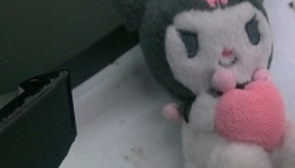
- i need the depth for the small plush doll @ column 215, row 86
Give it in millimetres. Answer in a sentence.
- The small plush doll @ column 215, row 86 is at a depth of 114mm.
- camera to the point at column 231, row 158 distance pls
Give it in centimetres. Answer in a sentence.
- The camera sees the point at column 231, row 158 at a depth of 10.2cm.
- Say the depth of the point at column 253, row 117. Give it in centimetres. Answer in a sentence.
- The point at column 253, row 117 is at a depth of 10.2cm.
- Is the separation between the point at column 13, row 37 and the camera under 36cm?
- yes
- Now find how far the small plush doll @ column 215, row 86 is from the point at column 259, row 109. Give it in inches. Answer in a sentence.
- Measured in 3D, the distance from the point at column 259, row 109 to the small plush doll @ column 215, row 86 is 0.8in.
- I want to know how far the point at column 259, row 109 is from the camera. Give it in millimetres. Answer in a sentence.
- The distance from the camera to the point at column 259, row 109 is 103mm.
